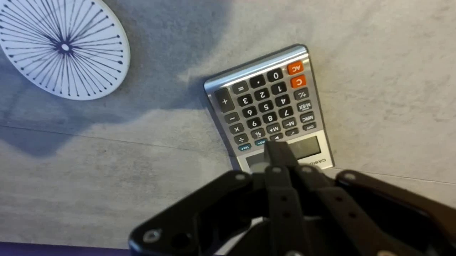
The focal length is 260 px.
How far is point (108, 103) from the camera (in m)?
0.263
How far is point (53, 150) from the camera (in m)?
0.294
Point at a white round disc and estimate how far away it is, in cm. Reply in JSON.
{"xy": [64, 41], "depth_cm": 22.4}
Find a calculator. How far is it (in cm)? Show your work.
Pixel: (263, 93)
Opposite edges: (221, 128), (319, 104)
Apparent size = √((319 - 221)² + (128 - 104)²) = 101 px
Real size ≈ 10.1 cm
Distance = focal length × real size / apparent size = 260 × 10.1 / 101 = 26.0 cm
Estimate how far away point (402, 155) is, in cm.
32.4
